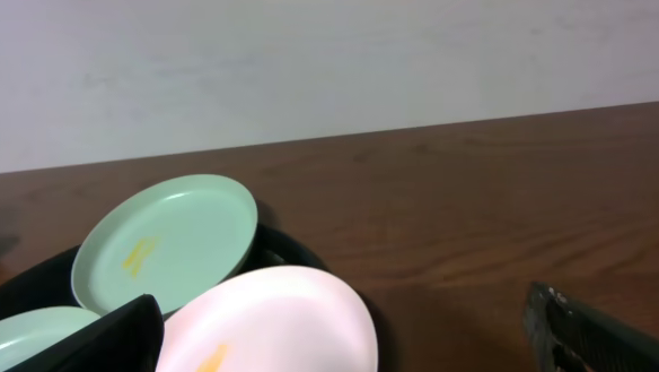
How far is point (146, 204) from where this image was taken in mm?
422

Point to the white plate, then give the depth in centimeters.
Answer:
(279,334), 27.4 centimeters

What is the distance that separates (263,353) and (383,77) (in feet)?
1.417

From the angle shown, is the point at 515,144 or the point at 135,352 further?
the point at 515,144

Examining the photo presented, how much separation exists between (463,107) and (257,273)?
1.429ft

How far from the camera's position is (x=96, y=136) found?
0.630 meters

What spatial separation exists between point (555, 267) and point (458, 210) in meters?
0.111

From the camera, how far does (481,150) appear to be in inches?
19.94

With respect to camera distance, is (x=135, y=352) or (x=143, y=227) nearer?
(x=135, y=352)

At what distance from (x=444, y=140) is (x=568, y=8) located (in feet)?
0.805

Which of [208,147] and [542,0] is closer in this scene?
[542,0]

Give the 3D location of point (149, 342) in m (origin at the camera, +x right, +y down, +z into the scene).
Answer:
(-0.045, 0.039, 0.090)

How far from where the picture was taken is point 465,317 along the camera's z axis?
283 mm

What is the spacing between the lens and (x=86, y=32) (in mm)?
542

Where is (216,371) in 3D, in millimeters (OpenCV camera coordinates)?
(-80, 131, 259)

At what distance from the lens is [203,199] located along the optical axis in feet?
1.399

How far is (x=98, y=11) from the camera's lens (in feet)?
1.726

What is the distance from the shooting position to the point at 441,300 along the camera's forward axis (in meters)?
0.300
